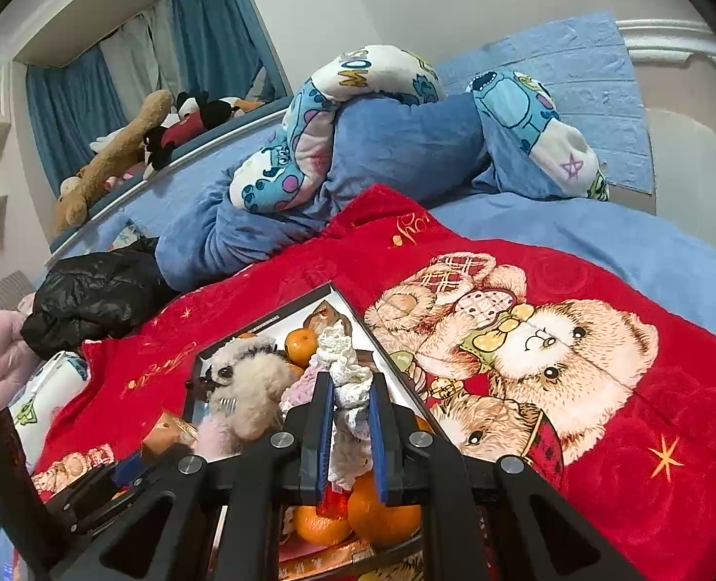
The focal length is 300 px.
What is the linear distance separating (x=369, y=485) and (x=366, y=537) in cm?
3.2

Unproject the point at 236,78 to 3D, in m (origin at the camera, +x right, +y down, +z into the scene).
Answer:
(-0.733, -1.334, 1.422)

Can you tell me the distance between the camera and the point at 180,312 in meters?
0.607

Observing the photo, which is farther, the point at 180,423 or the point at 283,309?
the point at 283,309

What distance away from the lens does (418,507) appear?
0.127 m

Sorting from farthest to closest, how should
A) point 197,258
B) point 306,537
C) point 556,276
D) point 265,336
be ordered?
point 197,258, point 265,336, point 556,276, point 306,537

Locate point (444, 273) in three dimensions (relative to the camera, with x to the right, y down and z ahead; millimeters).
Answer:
(101, -20, 341)

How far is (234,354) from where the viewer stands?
0.246m

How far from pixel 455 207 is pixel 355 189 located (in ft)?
0.689

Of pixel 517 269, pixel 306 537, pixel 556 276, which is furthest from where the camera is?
pixel 517 269

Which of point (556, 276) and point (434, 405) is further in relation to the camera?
point (556, 276)

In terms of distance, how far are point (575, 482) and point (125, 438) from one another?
51.2 centimetres

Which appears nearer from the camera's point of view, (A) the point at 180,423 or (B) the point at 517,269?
(A) the point at 180,423

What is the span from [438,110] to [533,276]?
0.439 metres

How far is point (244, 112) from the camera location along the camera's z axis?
1102mm

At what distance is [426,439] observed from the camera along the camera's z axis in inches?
3.11

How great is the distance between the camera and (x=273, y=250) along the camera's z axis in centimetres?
69.8

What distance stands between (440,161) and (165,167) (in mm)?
1115

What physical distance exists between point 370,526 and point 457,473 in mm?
98

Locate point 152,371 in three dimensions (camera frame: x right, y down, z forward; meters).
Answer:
(-0.379, 0.146, 0.450)

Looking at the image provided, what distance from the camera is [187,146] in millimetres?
1018

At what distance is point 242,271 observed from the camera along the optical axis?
26.92 inches

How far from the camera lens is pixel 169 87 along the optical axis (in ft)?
4.274
